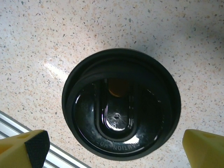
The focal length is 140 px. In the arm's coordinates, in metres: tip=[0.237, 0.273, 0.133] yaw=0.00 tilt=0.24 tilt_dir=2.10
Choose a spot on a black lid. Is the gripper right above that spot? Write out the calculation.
Black lid: at (120, 119)
Spot straight below the gripper: (114, 135)
Offset right in the picture ~ 0.004 m
Offset up in the picture ~ 0.012 m
Picture right, in the arm's axes = (cos(yaw), sin(yaw)) = (cos(0.00), sin(0.00)) = (1.000, 0.000)
Picture up, in the arm's axes = (-sin(yaw), cos(yaw)) = (0.000, 1.000)
Move = offset right * picture right + offset up * picture up = 0.004 * (1.000, 0.000) + 0.012 * (0.000, 1.000) = (0.004, 0.012) m
New position = tip + move = (0.237, 0.273) + (0.004, 0.012) = (0.241, 0.285) m
Length of the move = sqrt(0.004**2 + 0.012**2) = 0.013 m
Lined up (within 0.02 m)? 0.013 < 0.02, so yes
